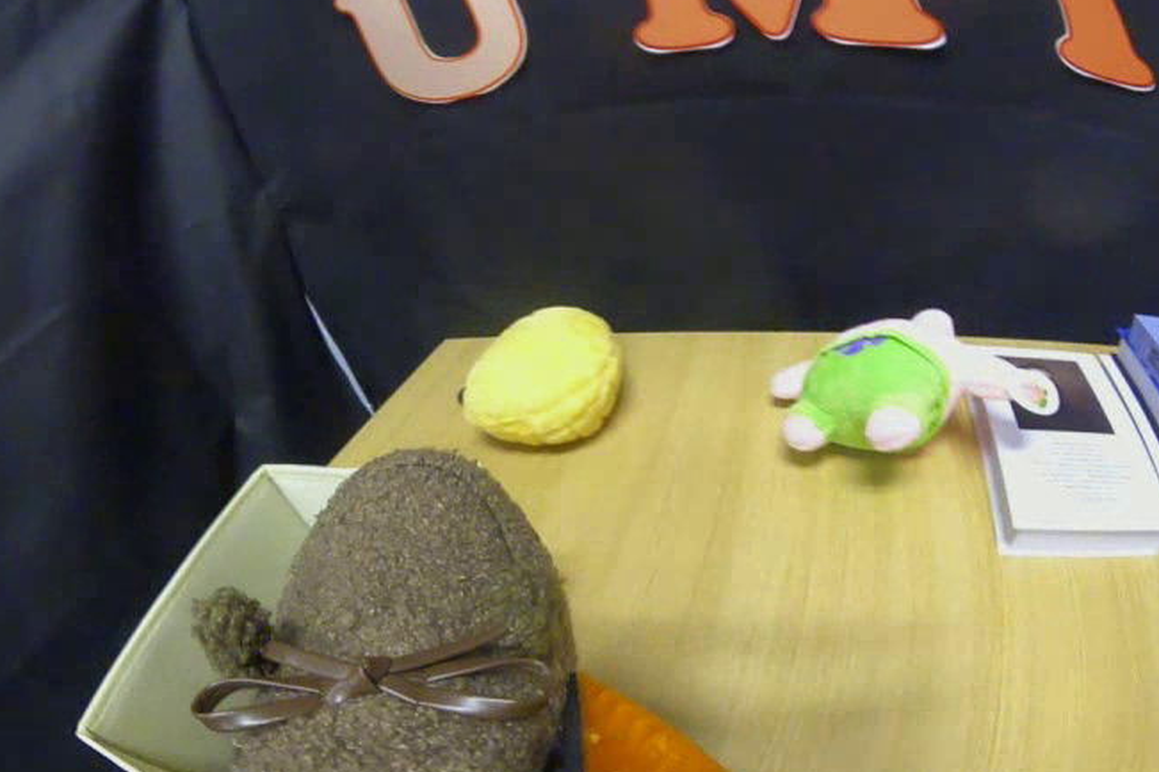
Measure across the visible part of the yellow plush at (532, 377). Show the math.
Physical size: about 15.2 cm
Edge pixels: (467, 377), (622, 377)
Apparent size = 622 - 467 = 155 px
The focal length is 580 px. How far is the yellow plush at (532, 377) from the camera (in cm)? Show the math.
Distance from the camera = focal length * physical size / apparent size = 580 * 15.2 / 155 = 56.9 cm
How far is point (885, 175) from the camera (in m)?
0.54
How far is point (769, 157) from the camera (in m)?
0.59
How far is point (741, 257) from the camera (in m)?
0.71
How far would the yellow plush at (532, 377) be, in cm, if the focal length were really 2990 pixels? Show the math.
Distance from the camera = focal length * physical size / apparent size = 2990 * 15.2 / 155 = 293.2 cm
